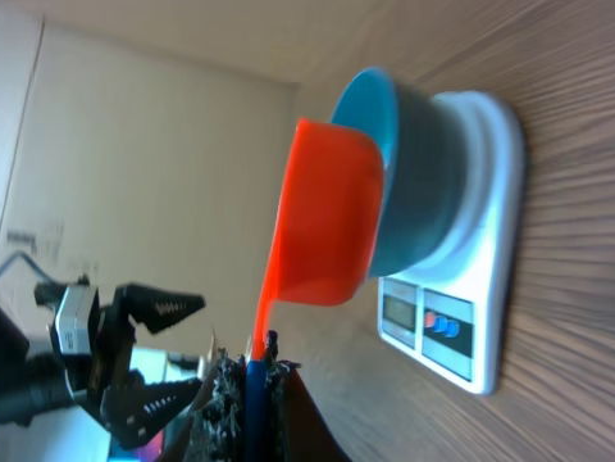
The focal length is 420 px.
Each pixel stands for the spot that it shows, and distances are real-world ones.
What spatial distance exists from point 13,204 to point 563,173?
108.8 centimetres

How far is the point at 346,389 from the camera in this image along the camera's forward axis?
1.694ft

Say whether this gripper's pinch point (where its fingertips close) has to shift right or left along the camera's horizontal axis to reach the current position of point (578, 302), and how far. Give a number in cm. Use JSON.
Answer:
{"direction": "right", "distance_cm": 16.0}

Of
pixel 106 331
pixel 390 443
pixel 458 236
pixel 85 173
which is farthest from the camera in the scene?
pixel 85 173

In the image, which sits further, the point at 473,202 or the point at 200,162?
the point at 200,162

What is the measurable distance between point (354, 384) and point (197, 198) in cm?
71.8

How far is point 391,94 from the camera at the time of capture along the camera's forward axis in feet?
0.893

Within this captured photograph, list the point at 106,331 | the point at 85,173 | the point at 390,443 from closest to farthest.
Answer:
1. the point at 106,331
2. the point at 390,443
3. the point at 85,173

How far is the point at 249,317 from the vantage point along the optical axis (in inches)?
46.05

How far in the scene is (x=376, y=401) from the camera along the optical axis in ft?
1.453

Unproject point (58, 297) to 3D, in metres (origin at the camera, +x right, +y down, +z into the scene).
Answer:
(-0.203, 0.054, 0.319)

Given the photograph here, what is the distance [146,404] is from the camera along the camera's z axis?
32.7cm

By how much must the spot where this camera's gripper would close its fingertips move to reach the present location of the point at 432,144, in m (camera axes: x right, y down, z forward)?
(0.089, -0.090, 0.180)

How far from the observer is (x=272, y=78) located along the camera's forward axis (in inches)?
40.61

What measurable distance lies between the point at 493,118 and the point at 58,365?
39.5 centimetres

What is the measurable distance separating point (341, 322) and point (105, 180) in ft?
2.408

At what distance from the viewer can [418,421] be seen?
14.45 inches

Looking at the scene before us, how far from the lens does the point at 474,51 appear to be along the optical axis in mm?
380

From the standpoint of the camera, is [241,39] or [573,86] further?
[241,39]

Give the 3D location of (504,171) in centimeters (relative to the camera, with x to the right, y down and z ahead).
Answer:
(12.8, -3.9, 28.6)

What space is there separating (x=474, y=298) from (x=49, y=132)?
1004 millimetres

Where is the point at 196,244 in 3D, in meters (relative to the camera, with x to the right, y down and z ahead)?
(-0.298, 0.036, 1.091)

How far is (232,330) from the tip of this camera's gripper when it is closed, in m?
1.109

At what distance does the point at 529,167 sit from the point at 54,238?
1.027m

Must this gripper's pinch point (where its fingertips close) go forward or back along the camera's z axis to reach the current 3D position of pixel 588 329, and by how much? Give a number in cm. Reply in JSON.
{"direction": "forward", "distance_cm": 14.4}

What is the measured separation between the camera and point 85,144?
95.6 centimetres
